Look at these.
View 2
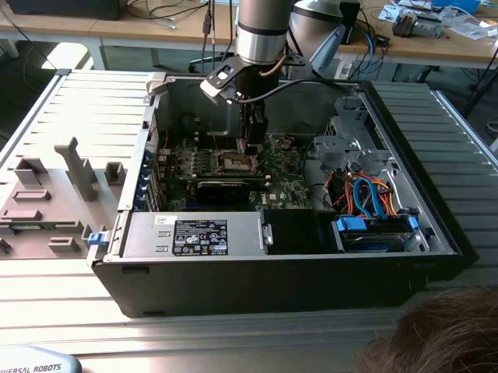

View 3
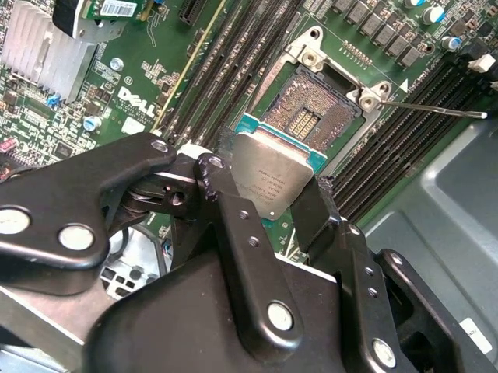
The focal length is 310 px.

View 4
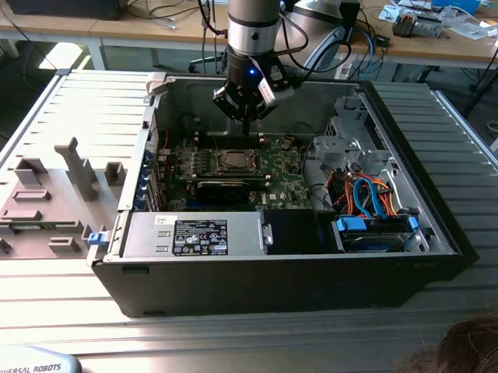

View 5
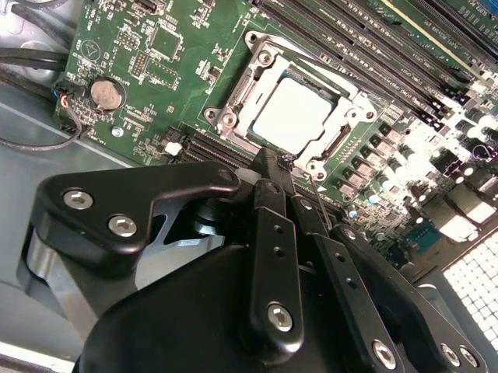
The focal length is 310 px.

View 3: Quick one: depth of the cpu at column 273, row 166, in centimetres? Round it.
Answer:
~14 cm.
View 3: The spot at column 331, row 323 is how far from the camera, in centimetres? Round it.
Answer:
~8 cm.
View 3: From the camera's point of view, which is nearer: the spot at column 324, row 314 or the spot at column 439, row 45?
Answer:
The spot at column 324, row 314.
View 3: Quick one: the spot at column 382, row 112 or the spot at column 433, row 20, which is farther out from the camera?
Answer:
The spot at column 382, row 112.
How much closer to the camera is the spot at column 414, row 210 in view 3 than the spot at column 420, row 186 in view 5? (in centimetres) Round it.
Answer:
3 cm.
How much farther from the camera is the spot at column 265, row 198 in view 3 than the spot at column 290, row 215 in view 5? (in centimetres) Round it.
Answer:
4 cm.
